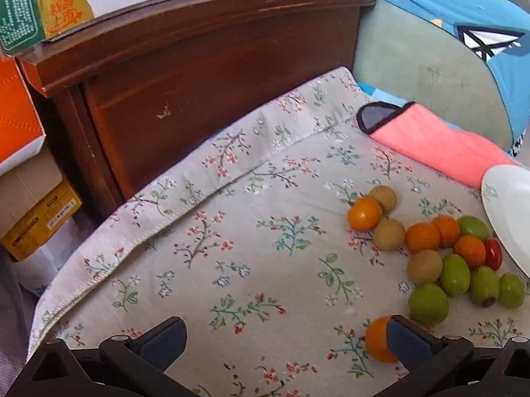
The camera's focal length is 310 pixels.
**Range to the red tomato @ (x=494, y=254)?
1: 239mm
2: 516mm**
1

**Quick check: width of the orange @ (x=366, y=211)?
1: 26mm
2: 113mm
3: 55mm
4: 234mm**
1

**farther from camera: the dark wooden headboard @ (x=141, y=85) or the pink towel @ (x=460, y=154)?
1: the pink towel
2: the dark wooden headboard**
1

